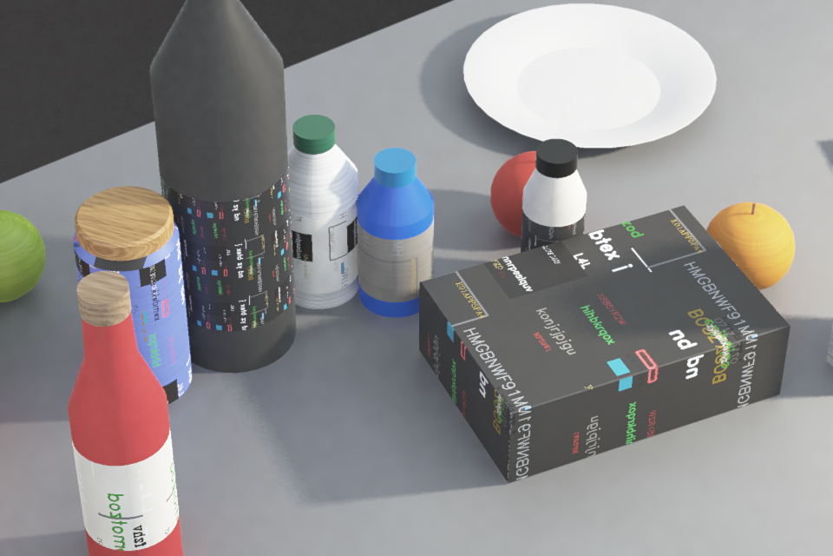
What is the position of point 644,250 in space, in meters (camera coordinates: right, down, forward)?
(0.163, -0.020, 1.499)

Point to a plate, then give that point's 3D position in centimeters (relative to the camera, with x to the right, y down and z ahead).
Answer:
[590,75], at (14.7, -17.2, 177.4)

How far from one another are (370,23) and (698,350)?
1.78 meters

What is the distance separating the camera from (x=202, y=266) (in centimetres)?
143.6

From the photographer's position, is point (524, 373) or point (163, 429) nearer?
point (163, 429)

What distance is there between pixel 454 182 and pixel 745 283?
0.958 feet

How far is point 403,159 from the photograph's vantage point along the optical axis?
1.49 metres

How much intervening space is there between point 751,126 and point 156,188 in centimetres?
48.9

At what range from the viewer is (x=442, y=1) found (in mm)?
3167

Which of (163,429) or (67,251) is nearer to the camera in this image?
(163,429)

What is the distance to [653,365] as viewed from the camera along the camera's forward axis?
140.6 cm

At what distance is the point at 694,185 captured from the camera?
1.67 meters

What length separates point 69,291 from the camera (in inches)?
61.62

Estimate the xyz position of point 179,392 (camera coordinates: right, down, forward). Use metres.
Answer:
(-0.166, 0.080, 1.466)

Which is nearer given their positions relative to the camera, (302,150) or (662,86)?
(302,150)

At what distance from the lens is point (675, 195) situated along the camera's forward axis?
1.65m

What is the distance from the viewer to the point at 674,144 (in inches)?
67.17

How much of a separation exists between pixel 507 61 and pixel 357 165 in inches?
7.20
